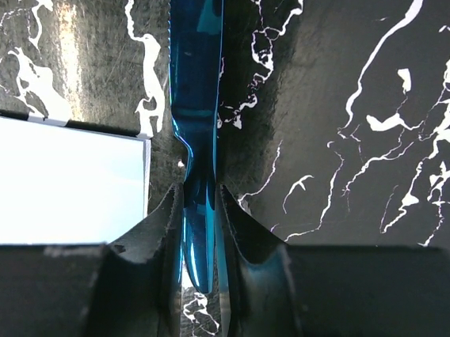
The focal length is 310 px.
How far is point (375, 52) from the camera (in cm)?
12.7
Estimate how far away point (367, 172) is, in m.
0.155
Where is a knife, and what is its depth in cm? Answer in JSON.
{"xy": [196, 26], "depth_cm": 11.2}
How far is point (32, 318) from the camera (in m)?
0.029
